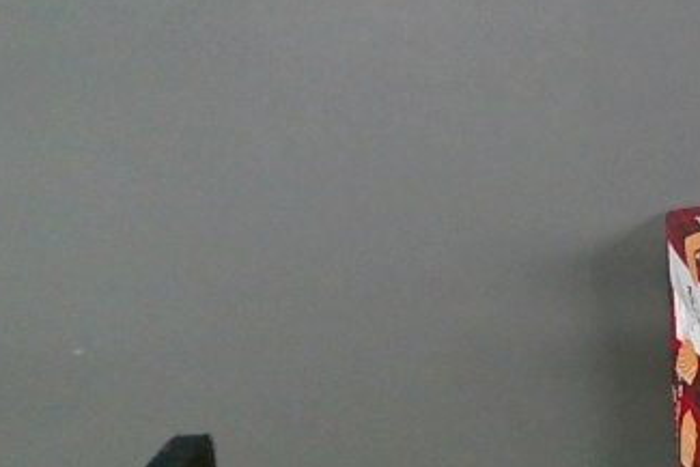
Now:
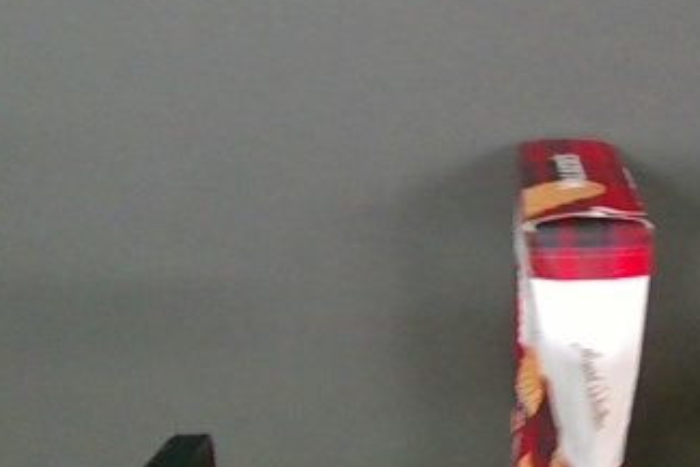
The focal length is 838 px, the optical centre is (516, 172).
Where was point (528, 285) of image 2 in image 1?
[691, 295]
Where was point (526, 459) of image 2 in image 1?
[688, 414]
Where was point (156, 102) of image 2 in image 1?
[441, 206]
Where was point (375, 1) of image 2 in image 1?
[574, 134]
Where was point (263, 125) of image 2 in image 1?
[507, 215]
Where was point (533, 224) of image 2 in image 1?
[698, 255]
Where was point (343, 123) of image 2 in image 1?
[556, 209]
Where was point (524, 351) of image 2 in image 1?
[682, 343]
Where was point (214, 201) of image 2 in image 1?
[476, 265]
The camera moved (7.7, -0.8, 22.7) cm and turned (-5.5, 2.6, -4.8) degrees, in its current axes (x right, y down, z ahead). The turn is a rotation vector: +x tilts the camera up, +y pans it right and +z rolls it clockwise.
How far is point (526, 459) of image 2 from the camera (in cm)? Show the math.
Same point in image 1: (688, 414)
Lens distortion: small
Without the rotation = (688, 414) rotated by (5.5, -2.6, 4.8) degrees = (628, 339)
Parallax in y = 339 - 459 = -120 px
Pixels from centre = 339 - 172 = 167 px
Depth = (focal length * move down - pixels from centre * move ahead) / parallax = (838 * (-0.8) - 167 * 22.7) / (-120) = (-670.4 - 3790.9) / (-120) = -4461.3 / (-120) = 37.2 cm
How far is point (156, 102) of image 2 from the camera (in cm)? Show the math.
Same point in image 1: (441, 206)
Lens distortion: small
Without the rotation = (441, 206) rotated by (5.5, -2.6, 4.8) degrees = (403, 117)
Parallax in x = 403 - 156 = 247 px
Pixels from centre = 403 - 516 = -113 px
Depth = (focal length * move right - pixels from centre * move ahead) / parallax = (838 * 7.7 - (-113) * 22.7) / 247 = (6452.6 - (-2565.1)) / 247 = 9017.7 / 247 = 36.5 cm
